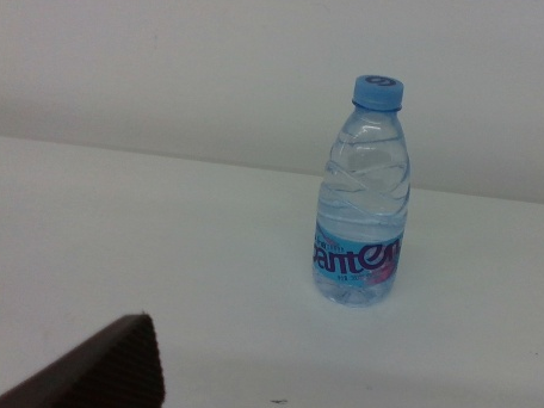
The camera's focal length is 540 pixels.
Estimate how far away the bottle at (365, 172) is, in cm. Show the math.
Actual size ≈ 16.0 cm
Opposite edges: (350, 306), (377, 76)
Size in pixels = √((377 - 350)² + (306 - 76)²) = 232 px
Depth = focal length × actual size / size in pixels = 540 × 16.0 / 232 = 37.2 cm
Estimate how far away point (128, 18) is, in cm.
57.7
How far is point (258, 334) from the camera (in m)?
0.371
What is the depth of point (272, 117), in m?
0.631
